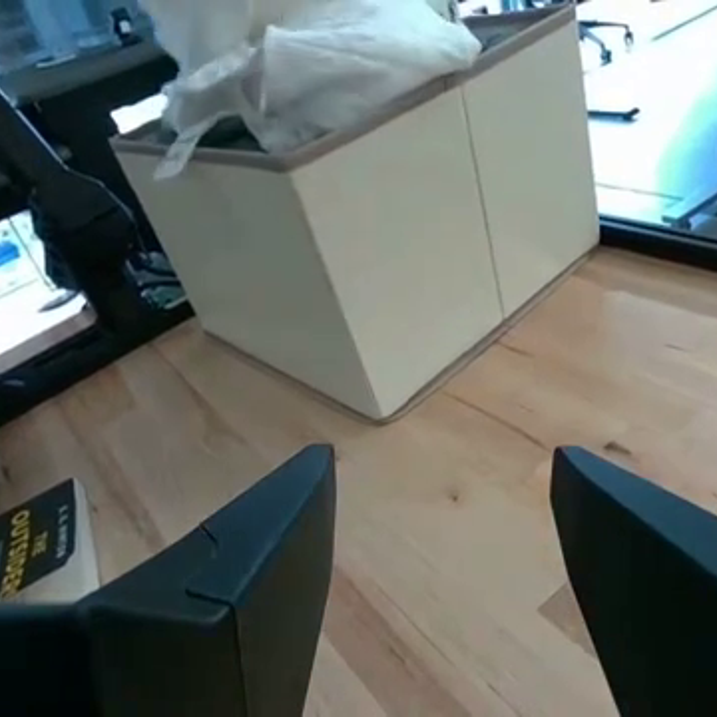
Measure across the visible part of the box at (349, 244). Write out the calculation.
True size ~ 38.9 cm
Opposite edges: (189, 299), (591, 163)
Apparent size = sqrt((591 - 189)**2 + (299 - 163)**2) = 424 px
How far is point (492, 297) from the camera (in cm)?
51.6
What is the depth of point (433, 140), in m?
0.421
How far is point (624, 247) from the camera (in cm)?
58.8
